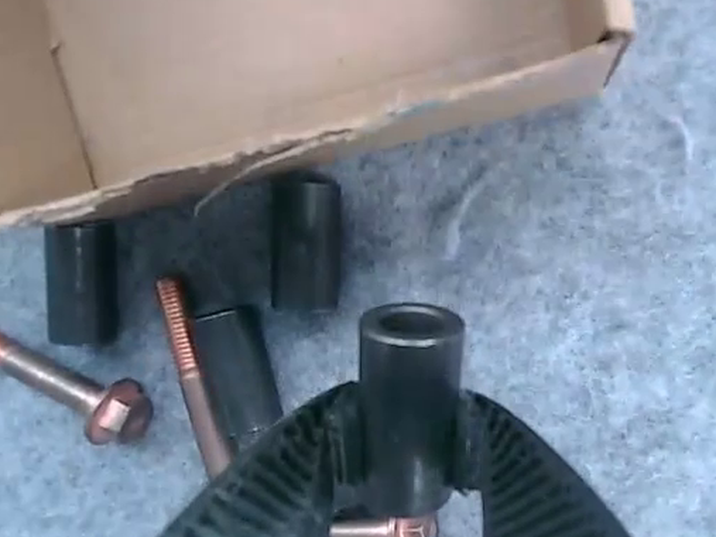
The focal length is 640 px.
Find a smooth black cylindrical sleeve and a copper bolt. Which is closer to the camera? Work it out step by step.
Smooth black cylindrical sleeve: at (411, 341), depth ≈ 11.0 cm
Copper bolt: at (213, 445), depth ≈ 18.2 cm
Comparison: 11.0 < 18.2
Answer: smooth black cylindrical sleeve
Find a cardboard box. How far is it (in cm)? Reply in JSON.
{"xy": [147, 75], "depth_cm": 17.9}
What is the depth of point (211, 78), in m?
0.176
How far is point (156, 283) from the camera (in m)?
0.184
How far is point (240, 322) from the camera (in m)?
0.174
